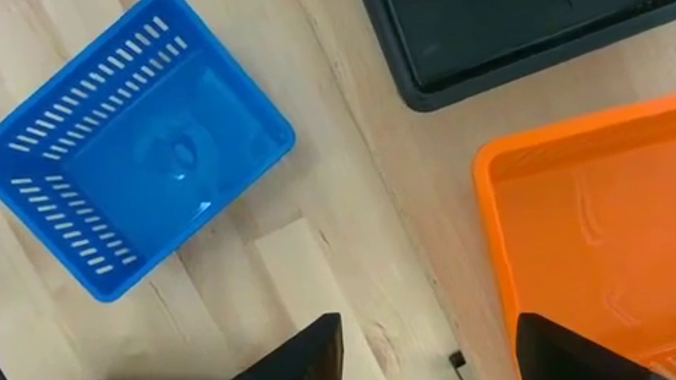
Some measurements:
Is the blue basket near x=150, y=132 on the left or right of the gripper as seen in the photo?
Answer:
Pretty sure it's left.
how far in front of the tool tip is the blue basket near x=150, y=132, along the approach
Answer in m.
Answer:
Something like 0.229 m.
